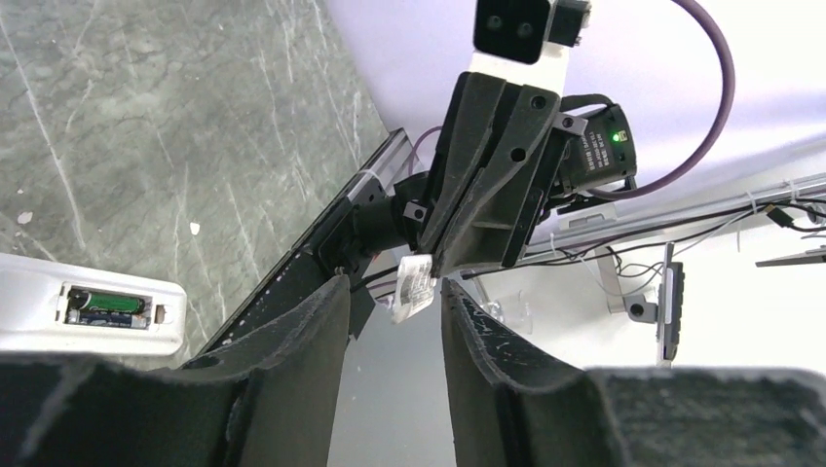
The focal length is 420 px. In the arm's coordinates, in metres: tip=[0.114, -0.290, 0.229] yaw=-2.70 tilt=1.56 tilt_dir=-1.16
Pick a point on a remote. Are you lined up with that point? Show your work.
Remote: pixel (58, 321)
Where the gripper would land, going straight down: (394, 285)
Gap right in the picture ≈ -0.024 m
Gap up in the picture ≈ 0.019 m (measured in the arm's xy plane; from this camera angle, the point appears below the landing spot)
Picture right, in the arm's axes = (cos(yaw), sin(yaw)) = (cos(-2.70), sin(-2.70)) = (-0.904, -0.427)
Picture up, in the arm's axes = (-sin(yaw), cos(yaw)) = (0.427, -0.904)
Move = gap right * picture right + gap up * picture up = -0.024 * (-0.904, -0.427) + 0.019 * (0.427, -0.904) = (0.030, -0.007) m
New position = tip + move = (0.114, -0.290) + (0.030, -0.007) = (0.144, -0.297) m
Distance to move = sqrt(0.030^2 + (-0.007)^2) = 0.031 m
Lined up (within 0.02 m)? 0.031 >= 0.02, so no
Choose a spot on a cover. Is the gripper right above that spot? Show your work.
Cover: pixel (414, 287)
Where the gripper would land, going straight down: (394, 285)
Gap right in the picture ≈ 0.011 m
Gap up in the picture ≈ 0.005 m
Picture right, in the arm's axes = (cos(yaw), sin(yaw)) = (cos(-2.70), sin(-2.70)) = (-0.904, -0.427)
Picture up, in the arm's axes = (-sin(yaw), cos(yaw)) = (0.427, -0.904)
Move = gap right * picture right + gap up * picture up = 0.011 * (-0.904, -0.427) + 0.005 * (0.427, -0.904) = (-0.008, -0.009) m
New position = tip + move = (0.114, -0.290) + (-0.008, -0.009) = (0.106, -0.299) m
Distance to move = sqrt((-0.008)^2 + (-0.009)^2) = 0.012 m
Lined up (within 0.02 m)? 0.012 < 0.02, so yes
